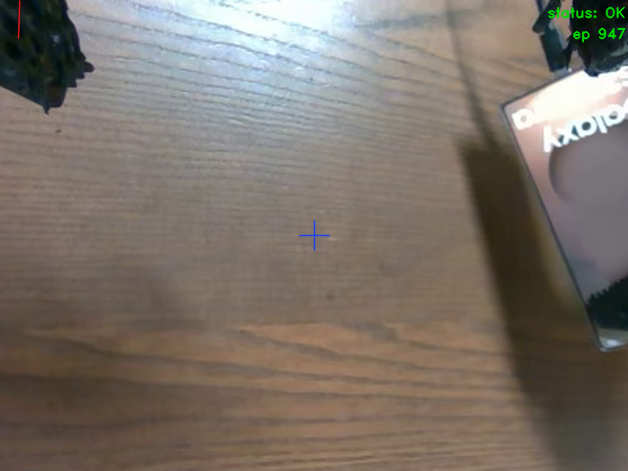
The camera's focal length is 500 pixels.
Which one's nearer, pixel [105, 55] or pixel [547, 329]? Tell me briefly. Looks like pixel [105, 55].
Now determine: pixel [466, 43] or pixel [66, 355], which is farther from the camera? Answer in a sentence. Pixel [466, 43] lies farther out.
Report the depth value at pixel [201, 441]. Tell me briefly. Approximately 0.291m.
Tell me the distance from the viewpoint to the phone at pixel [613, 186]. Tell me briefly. Close to 0.269m.
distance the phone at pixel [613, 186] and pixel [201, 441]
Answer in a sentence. I get 0.275m.
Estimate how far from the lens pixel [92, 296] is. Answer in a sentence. It's roughly 0.266m from the lens.
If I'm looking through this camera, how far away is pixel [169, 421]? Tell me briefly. About 0.284m.
